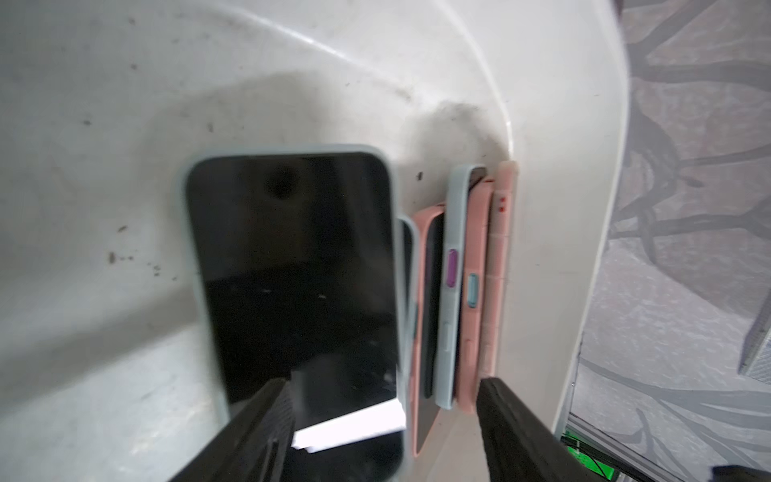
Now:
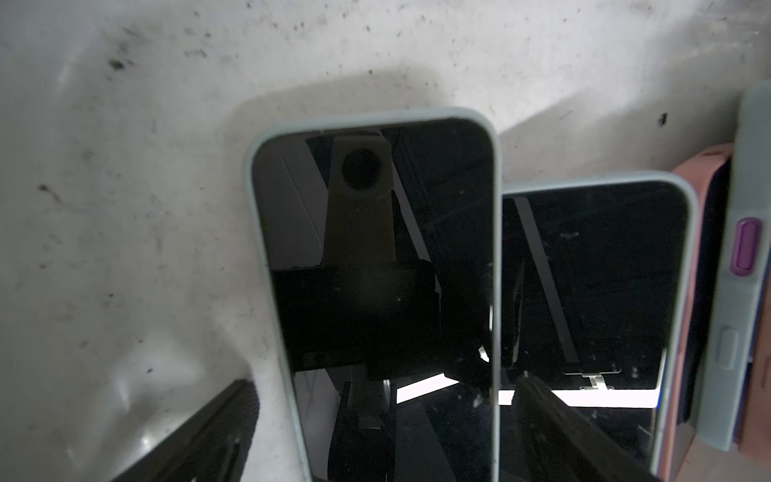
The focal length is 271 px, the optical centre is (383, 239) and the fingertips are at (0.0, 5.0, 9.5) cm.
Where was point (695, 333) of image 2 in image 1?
[428, 328]
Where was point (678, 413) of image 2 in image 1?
[419, 391]
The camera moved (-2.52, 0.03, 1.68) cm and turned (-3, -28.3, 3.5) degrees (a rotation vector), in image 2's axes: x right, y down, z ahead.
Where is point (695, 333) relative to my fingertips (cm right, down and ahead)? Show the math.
Match in image 1: (428, 328)
Lens distortion: small
Corrected for the turn = (428, 328) rotated by (3, 28.3, -3.5) degrees = (597, 324)
Parallax in x = 597 − 695 = -98 px
Pixels from centre = 597 − 383 = 214 px
Depth = (focal length × move right − pixels from centre × move ahead) ÷ parallax = (271 × (-2.52) − 214 × 1.68) ÷ (-98) = (-682.92 − 359.52) ÷ (-98) = -1042.44 ÷ (-98) = 10.6 cm
Right of the camera ≈ 12.3 cm
Down from the camera ≈ 3.4 cm
Offset = (right, down, depth) − fingertips = (12.3, 3.4, 10.6) − (0.0, 5.0, 9.5) = (12.3, -1.6, 1.1) cm
Between the fingers? no
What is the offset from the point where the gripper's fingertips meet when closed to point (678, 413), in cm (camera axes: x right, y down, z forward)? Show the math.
Match in image 1: (419, 391)
Lens distortion: small
Corrected for the turn = (419, 391) rotated by (3, 28.3, -3.5) degrees = (587, 397)
Parallax in x = 587 − 678 = -91 px
Pixels from centre = 587 − 383 = 204 px
Depth = (focal length × move right − pixels from centre × move ahead) ÷ parallax = (271 × (-2.52) − 204 × 1.68) ÷ (-91) = (-682.92 − 342.72) ÷ (-91) = -1025.64 ÷ (-91) = 11.3 cm
Right of the camera ≈ 12.3 cm
Down from the camera ≈ 6.8 cm
Offset = (right, down, depth) − fingertips = (12.3, 6.8, 11.3) − (0.0, 5.0, 9.5) = (12.3, 1.8, 1.8) cm
Between the fingers? no
